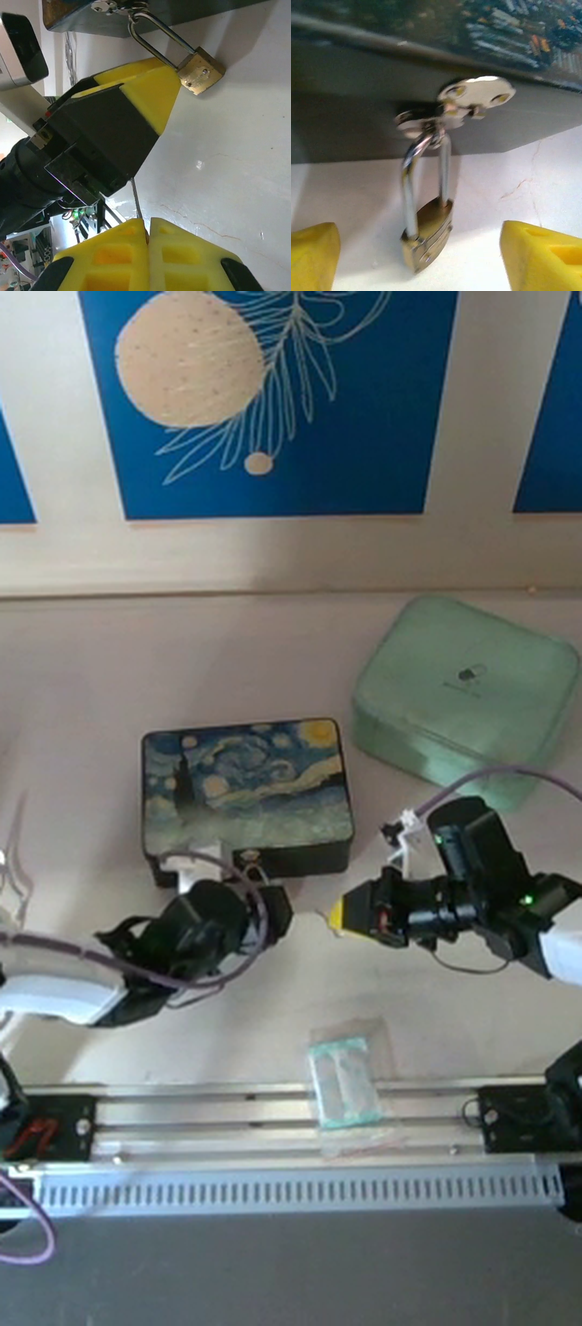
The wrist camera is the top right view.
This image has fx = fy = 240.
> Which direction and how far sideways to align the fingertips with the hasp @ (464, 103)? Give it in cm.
1.1 centimeters right
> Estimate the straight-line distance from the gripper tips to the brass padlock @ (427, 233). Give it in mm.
8 millimeters
